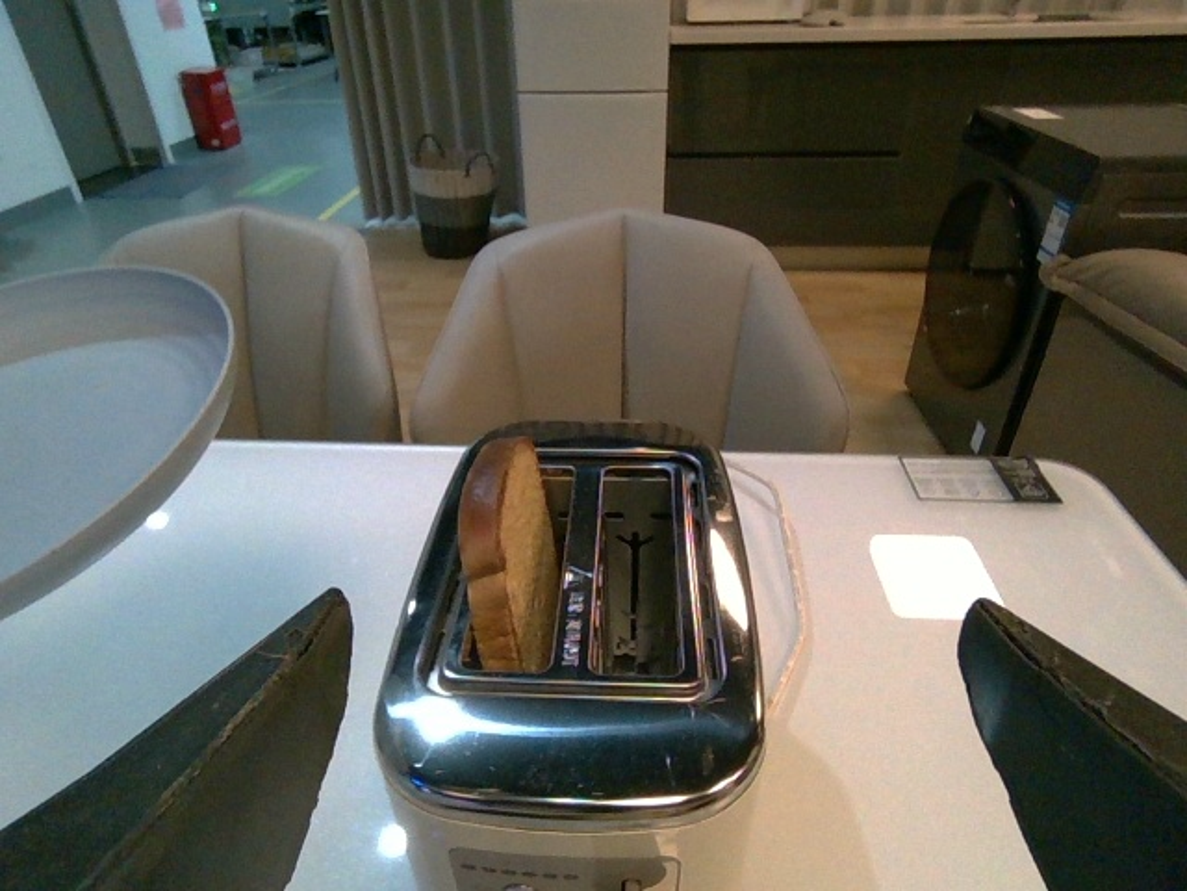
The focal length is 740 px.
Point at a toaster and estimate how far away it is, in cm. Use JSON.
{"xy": [599, 771], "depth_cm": 25.5}
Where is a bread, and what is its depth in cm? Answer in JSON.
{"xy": [505, 528], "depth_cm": 31.5}
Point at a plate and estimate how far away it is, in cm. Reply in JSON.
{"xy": [117, 379], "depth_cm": 32.7}
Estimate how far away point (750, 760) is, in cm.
26.2
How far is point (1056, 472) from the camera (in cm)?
72.6
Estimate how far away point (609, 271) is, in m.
0.899
